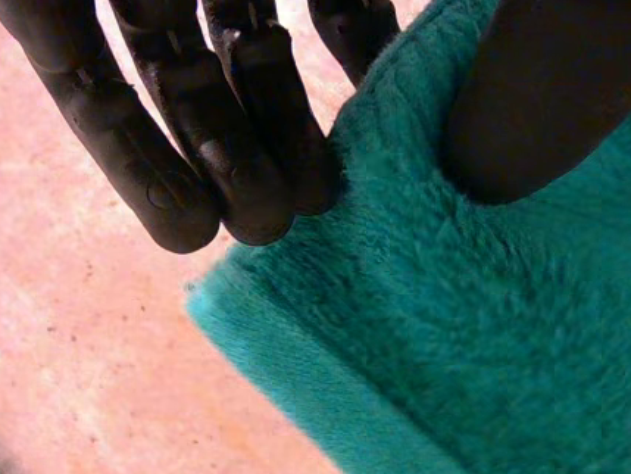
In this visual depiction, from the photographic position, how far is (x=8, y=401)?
0.651m

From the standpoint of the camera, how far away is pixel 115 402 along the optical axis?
61.8cm

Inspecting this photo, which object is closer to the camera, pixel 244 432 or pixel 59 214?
pixel 244 432

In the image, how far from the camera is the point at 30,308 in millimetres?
676

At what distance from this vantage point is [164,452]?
58.8 centimetres

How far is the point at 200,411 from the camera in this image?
591 mm

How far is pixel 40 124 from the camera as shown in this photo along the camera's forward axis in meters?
0.742

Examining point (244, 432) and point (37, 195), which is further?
point (37, 195)

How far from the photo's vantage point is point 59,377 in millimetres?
642

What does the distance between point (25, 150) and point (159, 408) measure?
37.9cm

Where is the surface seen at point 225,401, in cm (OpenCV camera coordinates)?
(-9.2, 16.8, 58.7)

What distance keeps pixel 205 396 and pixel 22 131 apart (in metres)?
0.428

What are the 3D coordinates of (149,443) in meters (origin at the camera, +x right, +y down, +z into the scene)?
(-0.173, 0.215, 0.595)

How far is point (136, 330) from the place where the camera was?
633mm

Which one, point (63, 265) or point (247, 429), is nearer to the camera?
point (247, 429)

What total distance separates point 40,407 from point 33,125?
13.91 inches

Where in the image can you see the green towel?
[511,381]

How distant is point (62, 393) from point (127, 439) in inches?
3.83
